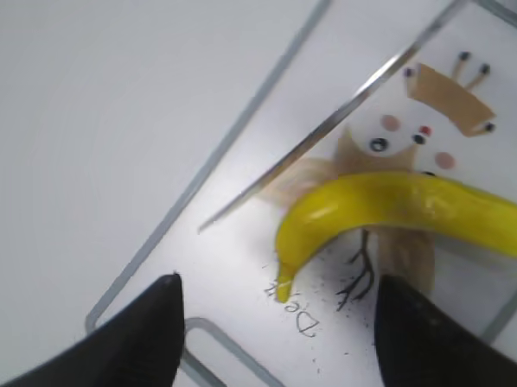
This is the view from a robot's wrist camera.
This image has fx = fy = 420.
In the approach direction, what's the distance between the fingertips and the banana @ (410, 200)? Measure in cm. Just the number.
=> 13.2
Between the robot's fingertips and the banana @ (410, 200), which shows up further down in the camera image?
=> the robot's fingertips
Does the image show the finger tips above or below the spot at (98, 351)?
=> above
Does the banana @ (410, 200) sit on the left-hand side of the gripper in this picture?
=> no
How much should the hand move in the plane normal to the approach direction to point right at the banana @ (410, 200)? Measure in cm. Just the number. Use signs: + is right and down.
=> (8.0, 2.1)
